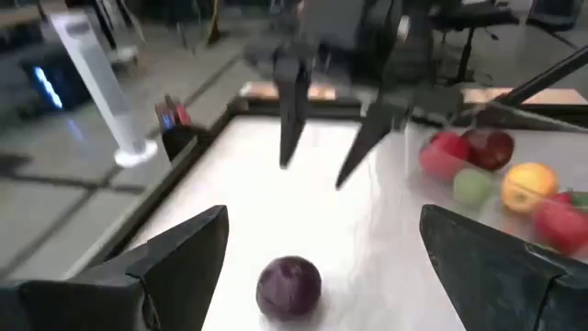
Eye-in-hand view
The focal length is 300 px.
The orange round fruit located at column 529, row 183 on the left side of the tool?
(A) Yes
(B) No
(B) No

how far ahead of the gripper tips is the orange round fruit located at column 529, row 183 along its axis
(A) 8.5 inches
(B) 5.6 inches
(A) 8.5 inches

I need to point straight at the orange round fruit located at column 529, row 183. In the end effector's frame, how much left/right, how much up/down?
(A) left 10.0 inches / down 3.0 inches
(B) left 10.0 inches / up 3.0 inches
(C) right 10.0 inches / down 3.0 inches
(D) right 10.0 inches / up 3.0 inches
(C) right 10.0 inches / down 3.0 inches

